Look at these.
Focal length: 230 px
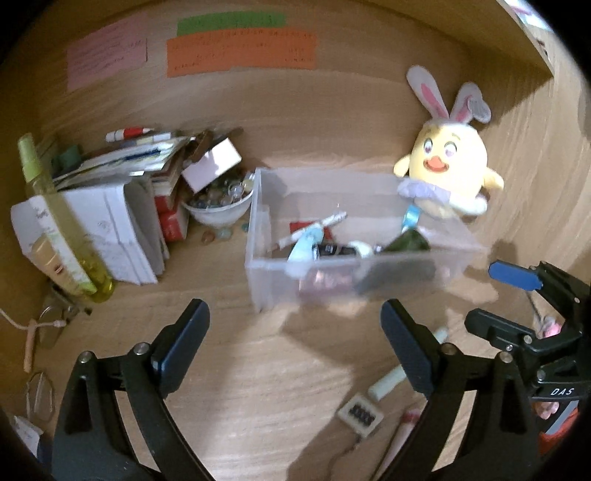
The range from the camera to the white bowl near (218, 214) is 27 cm.
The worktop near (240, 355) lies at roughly 19 cm from the camera.
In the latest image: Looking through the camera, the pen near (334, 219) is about 32 cm away.
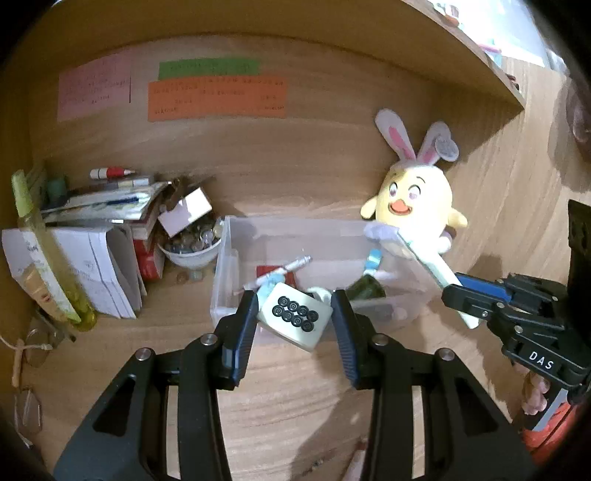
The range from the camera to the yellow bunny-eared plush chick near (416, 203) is 34 cm.
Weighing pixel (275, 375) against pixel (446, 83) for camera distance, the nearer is pixel (275, 375).
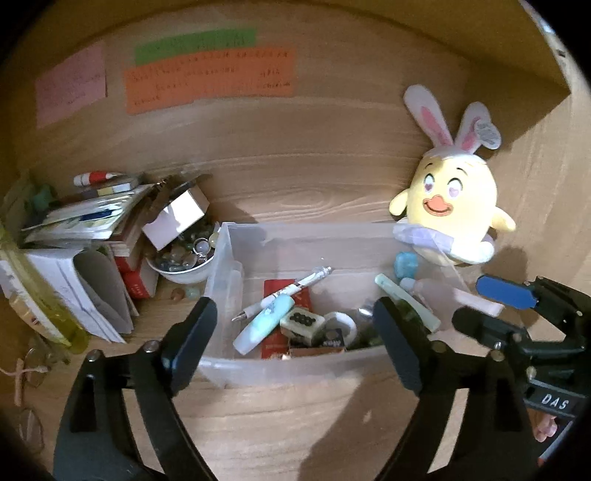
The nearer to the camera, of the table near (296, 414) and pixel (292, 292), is the table near (296, 414).
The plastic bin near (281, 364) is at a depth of 13 cm.
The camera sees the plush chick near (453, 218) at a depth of 25 cm.
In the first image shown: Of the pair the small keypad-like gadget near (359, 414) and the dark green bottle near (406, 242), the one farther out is the dark green bottle.
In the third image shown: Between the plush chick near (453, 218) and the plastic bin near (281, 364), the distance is 27 cm.
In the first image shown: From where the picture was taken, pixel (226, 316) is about 22 cm away.
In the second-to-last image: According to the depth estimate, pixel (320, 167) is 39 cm from the camera.
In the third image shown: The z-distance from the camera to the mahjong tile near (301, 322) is 19 cm.
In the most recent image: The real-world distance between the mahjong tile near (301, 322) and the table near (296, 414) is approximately 9 cm.
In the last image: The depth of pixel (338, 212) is 37 cm.
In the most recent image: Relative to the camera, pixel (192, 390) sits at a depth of 17 cm.
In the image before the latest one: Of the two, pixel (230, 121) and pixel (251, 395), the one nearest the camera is pixel (251, 395).
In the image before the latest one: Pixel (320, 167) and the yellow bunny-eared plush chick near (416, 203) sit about 18 cm from each other.
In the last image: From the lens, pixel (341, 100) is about 26 cm away.
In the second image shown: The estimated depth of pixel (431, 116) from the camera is 37 cm.
